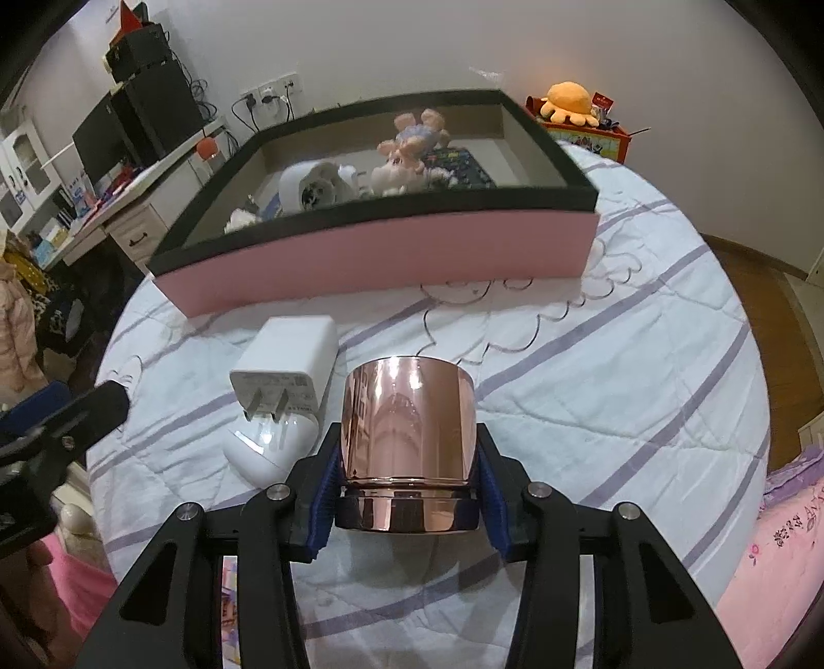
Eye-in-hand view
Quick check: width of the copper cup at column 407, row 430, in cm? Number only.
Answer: 4.2
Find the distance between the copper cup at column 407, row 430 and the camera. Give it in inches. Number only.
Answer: 3.5
